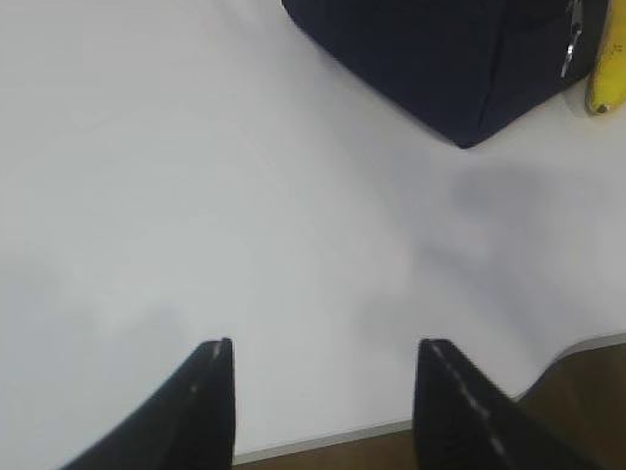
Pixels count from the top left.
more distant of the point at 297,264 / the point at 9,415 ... point at 297,264
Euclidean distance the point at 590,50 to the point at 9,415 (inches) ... 14.4
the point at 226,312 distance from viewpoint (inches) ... 11.3
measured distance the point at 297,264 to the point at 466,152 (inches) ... 5.0
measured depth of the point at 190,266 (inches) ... 11.9
